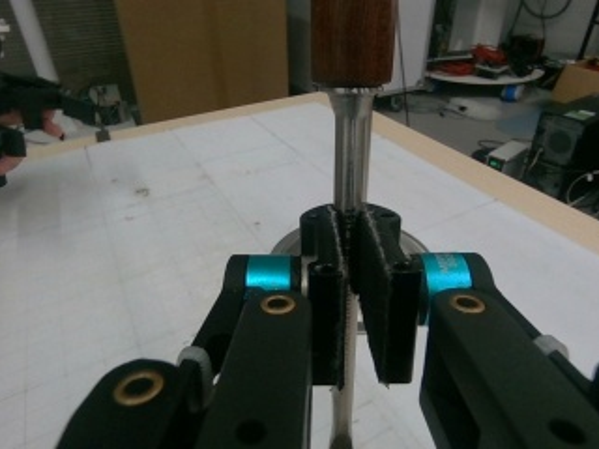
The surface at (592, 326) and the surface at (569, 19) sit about 11.2 feet from each other.
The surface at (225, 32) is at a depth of 6.1 feet.
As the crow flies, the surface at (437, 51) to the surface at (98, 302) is 10.0 feet.
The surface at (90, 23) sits 7.4 feet from the camera.
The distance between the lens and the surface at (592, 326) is 1.0 feet.
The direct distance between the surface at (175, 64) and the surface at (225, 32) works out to 0.9 feet.
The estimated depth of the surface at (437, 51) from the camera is 9.4 feet.
